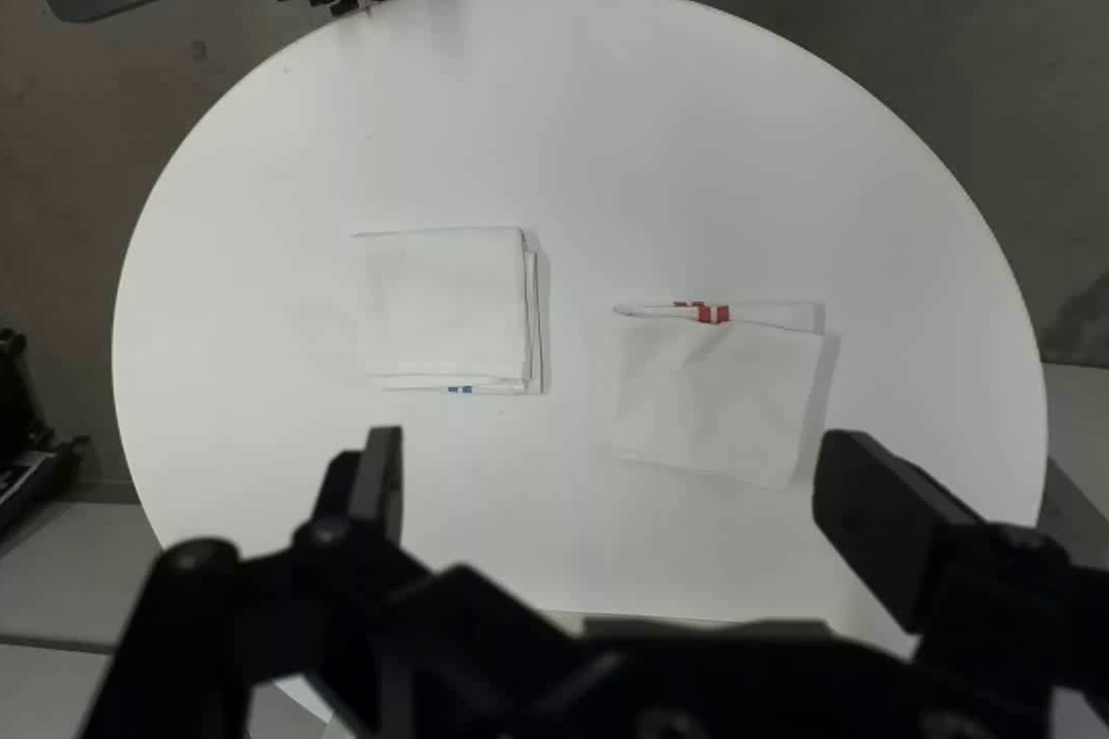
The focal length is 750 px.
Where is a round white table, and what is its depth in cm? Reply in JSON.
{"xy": [249, 307], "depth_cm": 77.4}
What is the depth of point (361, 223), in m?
0.70
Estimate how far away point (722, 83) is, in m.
0.57
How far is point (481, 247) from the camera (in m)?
0.67
